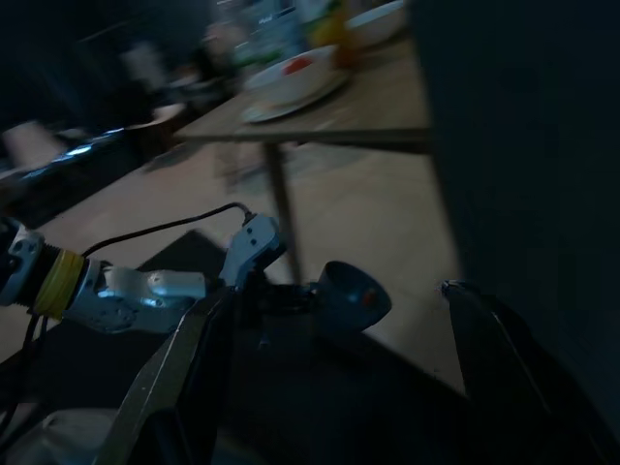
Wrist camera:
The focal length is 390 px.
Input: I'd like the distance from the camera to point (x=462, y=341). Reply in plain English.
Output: The distance from the camera to point (x=462, y=341) is 4.0 in.
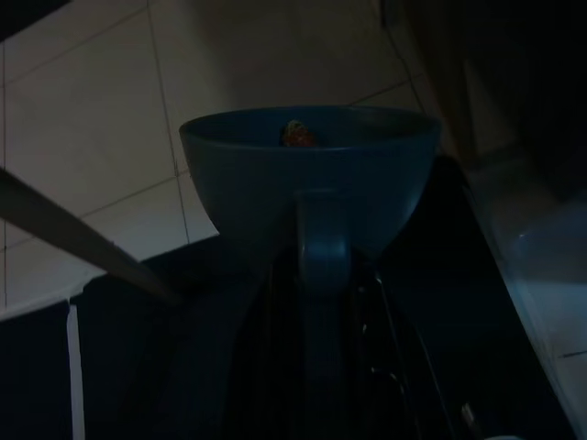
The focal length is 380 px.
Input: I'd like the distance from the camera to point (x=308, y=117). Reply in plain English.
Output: The distance from the camera to point (x=308, y=117) is 9.5 in.
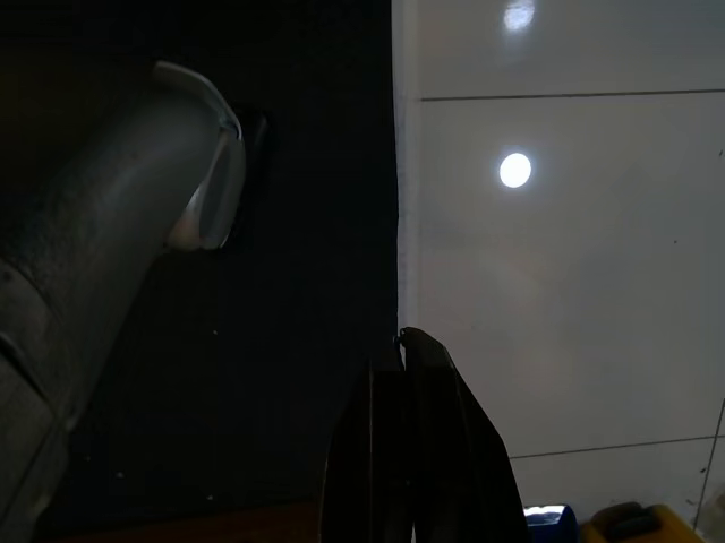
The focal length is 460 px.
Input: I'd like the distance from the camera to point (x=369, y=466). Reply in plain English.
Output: The distance from the camera to point (x=369, y=466) is 2.8 in.
